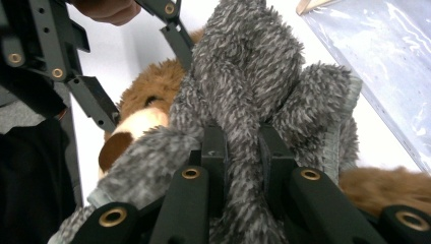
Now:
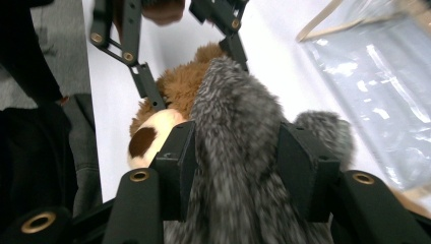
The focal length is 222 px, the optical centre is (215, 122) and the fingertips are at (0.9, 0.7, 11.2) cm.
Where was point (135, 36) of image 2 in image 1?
[58, 47]
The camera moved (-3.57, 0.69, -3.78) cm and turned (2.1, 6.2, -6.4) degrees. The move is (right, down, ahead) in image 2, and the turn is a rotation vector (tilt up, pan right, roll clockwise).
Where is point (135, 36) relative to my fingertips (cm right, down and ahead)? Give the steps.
In image 1: (58, 47)
Lens distortion: small
Corrected for the turn = (58, 47) rotated by (-2.1, -6.2, 6.4) degrees = (31, 30)
Parallax in x = 31 − 135 = -104 px
Pixels from centre = 31 − 215 = -184 px
Depth = (focal length × move right − pixels from centre × move ahead) / parallax = (222 × (-3.57) − (-184) × (-3.78)) / (-104) = (-792.54 − 695.52) / (-104) = -1488.06 / (-104) = 14.3 cm
Right of the camera = (x − centre x) × depth / focal length = (135 − 215) × 14.3 / 222 = -5.2 cm
Down from the camera = (y − centre y) × depth / focal length = (36 − 122) × 14.3 / 222 = -5.5 cm
Offset = (right, down, depth) − fingertips = (-5.2, -5.5, 14.3) − (0.9, 0.7, 11.2) = (-6.1, -6.2, 3.1) cm
Between the fingers? no
